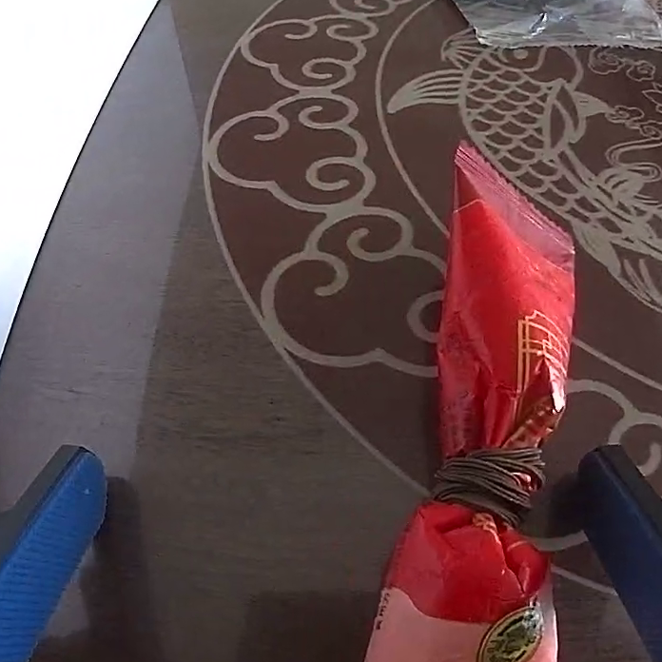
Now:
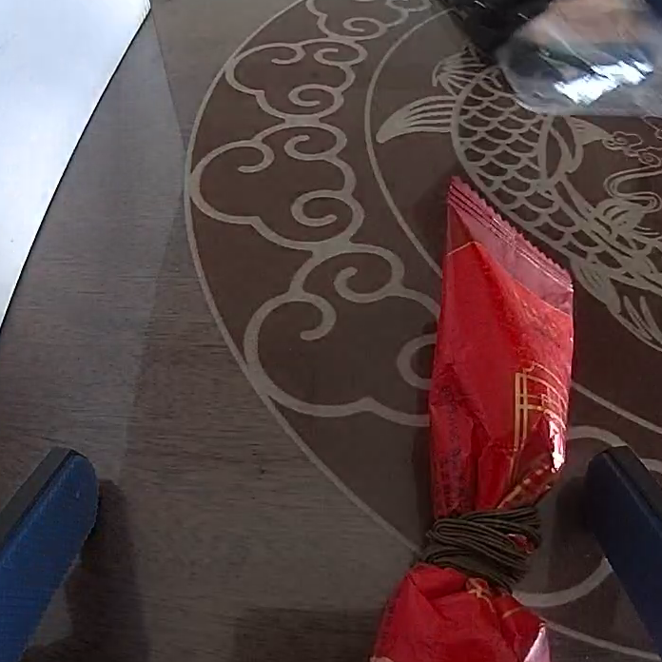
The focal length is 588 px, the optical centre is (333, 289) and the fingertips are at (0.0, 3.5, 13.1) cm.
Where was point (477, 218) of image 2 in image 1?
[483, 179]
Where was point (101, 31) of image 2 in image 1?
[119, 9]
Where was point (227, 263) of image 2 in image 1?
[244, 224]
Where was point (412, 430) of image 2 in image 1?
[420, 381]
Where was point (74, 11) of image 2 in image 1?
out of view
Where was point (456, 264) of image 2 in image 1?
[462, 220]
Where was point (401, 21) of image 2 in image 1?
out of view
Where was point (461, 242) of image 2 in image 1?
[468, 199]
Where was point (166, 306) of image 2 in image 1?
[185, 266]
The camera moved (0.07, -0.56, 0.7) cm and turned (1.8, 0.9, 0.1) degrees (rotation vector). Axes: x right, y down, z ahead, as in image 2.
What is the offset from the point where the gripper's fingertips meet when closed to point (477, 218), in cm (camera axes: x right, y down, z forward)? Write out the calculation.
In image 1: (483, 179)
Lens distortion: too large to triangulate
Estimated depth ≈ 11.8 cm
Right of the camera = (x - centre x) * depth / focal length = (477 - 333) * 11.8 / 588 = 2.9 cm
Down from the camera = (y - centre y) * depth / focal length = (218 - 289) * 11.8 / 588 = -1.4 cm
From the fingertips = (right, down, depth) - fingertips = (2.9, -1.4, 11.8) - (0.0, 3.5, 13.1) = (2.9, -4.9, -1.3) cm
Would closing now pinch that exact spot? no
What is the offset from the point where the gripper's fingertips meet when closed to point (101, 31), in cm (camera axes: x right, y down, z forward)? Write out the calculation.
In image 1: (119, 9)
Lens distortion: large, but it mostly cancels out here
With the camera's turn undone = (119, 9) rotated by (-1.8, -0.9, -0.1) degrees = (111, 30)
Disparity in x = 111 - 101 = 10 px
Pixels from centre = 111 - 333 = -222 px
Depth = (focal length * move right - pixels from centre * move ahead) / disparity = (588 * 0.07 - (-222) * 0.7) / 10 = (41.16 - (-155.4)) / 10 = 196.56 / 10 = 19.7 cm
Right of the camera ≈ -8.8 cm
Down from the camera ≈ -9.8 cm
From the fingertips = (right, down, depth) - fingertips = (-8.8, -9.8, 19.7) - (0.0, 3.5, 13.1) = (-8.8, -13.3, 6.6) cm
Would closing now pinch that exact spot? no
